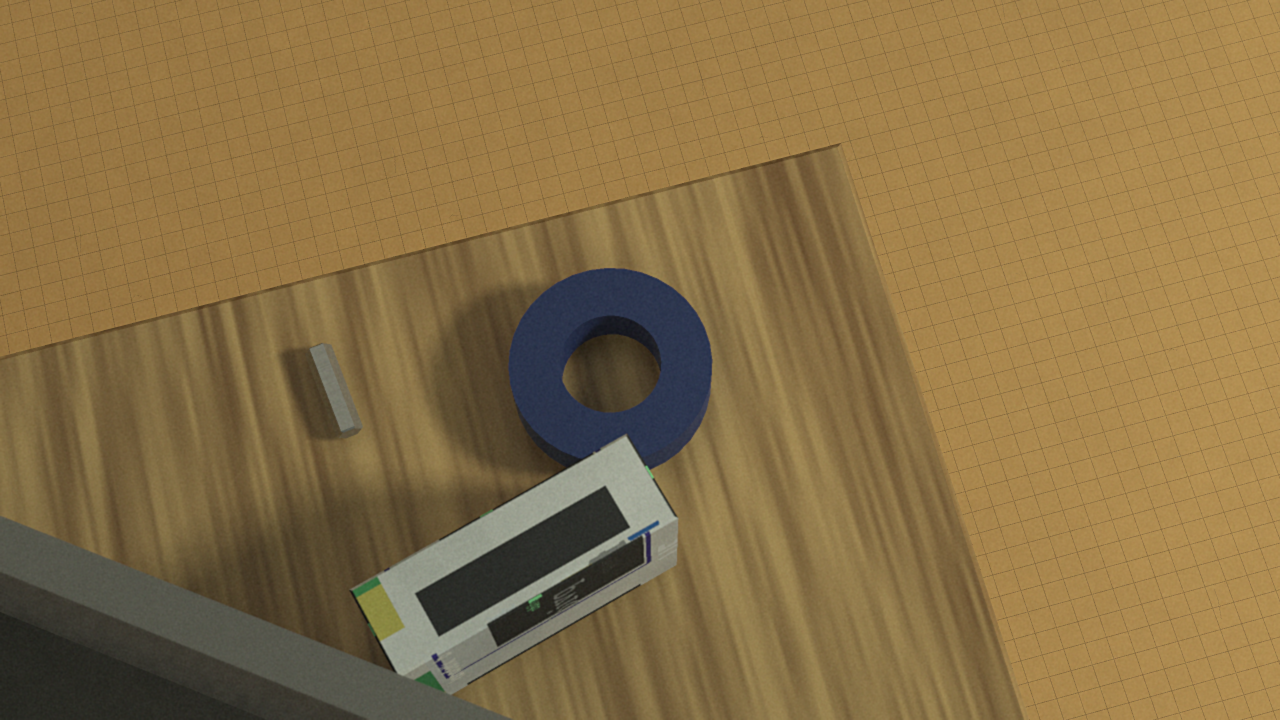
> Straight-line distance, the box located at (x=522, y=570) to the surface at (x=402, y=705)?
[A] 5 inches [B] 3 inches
[A]
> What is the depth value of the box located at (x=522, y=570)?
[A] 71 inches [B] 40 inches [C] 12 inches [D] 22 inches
[D]
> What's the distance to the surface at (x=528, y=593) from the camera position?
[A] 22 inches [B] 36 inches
[A]
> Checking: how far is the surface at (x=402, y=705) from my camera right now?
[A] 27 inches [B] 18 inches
[B]
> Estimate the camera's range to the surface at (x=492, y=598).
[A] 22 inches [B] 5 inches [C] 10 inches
[A]
